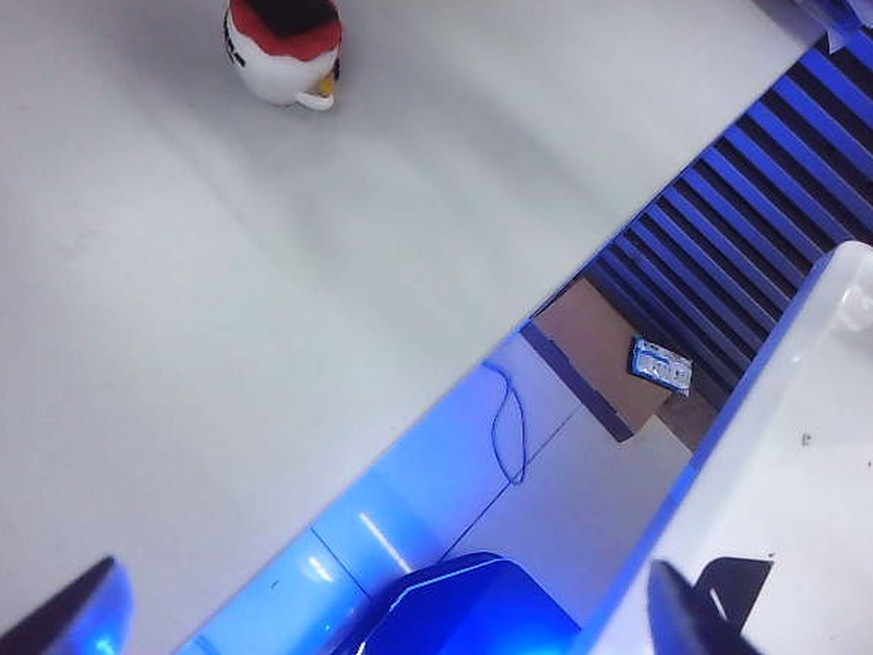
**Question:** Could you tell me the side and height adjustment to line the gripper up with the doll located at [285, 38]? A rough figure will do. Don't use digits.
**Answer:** Sixty-seven millimetres to the left / thirty-two millimetres up.

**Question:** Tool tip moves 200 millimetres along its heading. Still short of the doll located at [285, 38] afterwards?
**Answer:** Yes.

